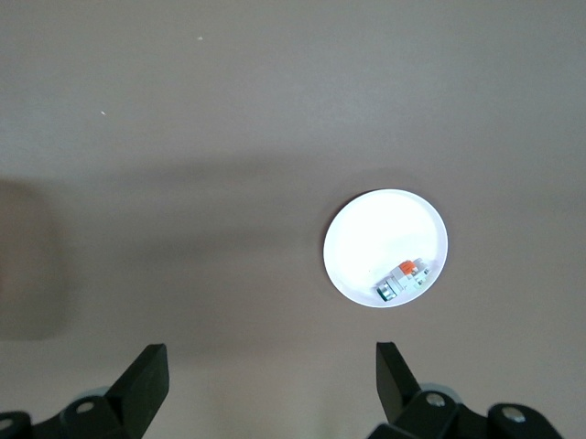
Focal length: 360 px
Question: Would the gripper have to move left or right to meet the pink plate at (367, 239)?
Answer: Right

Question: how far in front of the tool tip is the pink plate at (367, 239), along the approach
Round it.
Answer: 37 cm

